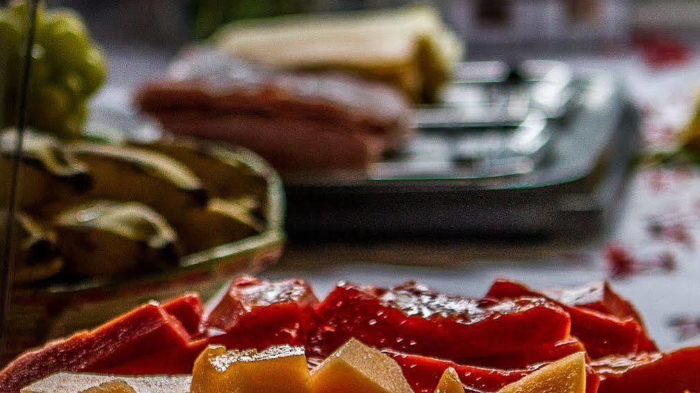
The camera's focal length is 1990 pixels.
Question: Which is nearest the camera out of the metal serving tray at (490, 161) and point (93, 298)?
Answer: point (93, 298)

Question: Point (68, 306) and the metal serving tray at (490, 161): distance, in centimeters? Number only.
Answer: 36

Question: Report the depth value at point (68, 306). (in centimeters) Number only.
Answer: 83

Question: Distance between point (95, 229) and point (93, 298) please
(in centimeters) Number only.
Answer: 3

